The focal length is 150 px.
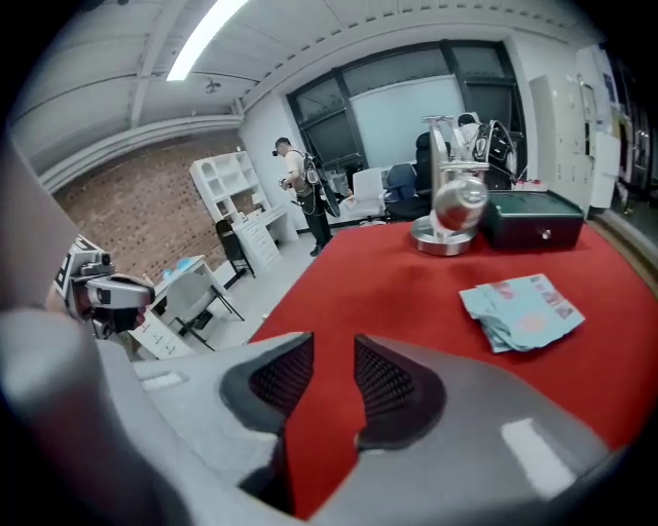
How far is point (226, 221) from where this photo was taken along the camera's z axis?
1885mm

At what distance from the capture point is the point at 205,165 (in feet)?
5.448

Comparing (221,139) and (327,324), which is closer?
(327,324)

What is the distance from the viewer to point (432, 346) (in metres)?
0.148

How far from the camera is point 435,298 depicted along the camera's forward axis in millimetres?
201

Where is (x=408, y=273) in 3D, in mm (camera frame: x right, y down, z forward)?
(137, 31, 262)

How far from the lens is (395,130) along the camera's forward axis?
1840 millimetres

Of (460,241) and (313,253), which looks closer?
(460,241)

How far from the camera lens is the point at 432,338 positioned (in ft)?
0.514

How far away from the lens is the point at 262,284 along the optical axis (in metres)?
1.968

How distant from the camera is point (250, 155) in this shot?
246.8cm

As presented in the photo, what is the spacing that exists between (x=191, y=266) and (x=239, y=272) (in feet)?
3.284

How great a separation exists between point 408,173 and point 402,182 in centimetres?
15.2

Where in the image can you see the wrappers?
(523, 311)

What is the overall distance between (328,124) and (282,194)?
149.7cm

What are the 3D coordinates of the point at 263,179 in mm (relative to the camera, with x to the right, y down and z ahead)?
(-1345, -1504, 2683)

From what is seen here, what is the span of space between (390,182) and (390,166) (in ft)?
1.410

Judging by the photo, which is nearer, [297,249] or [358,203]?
[358,203]
